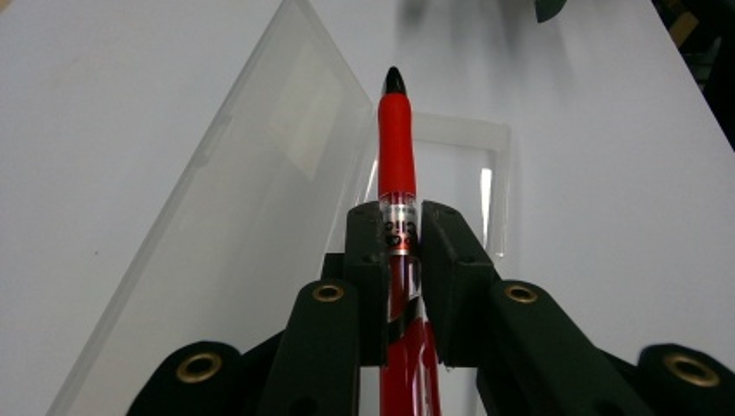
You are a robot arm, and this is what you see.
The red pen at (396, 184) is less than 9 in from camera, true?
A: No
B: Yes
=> B
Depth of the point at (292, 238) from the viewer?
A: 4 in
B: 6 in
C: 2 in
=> B
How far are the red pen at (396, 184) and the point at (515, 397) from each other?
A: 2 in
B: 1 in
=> A
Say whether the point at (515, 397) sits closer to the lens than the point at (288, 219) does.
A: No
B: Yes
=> B
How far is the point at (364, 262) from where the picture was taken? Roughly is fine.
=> 3 in
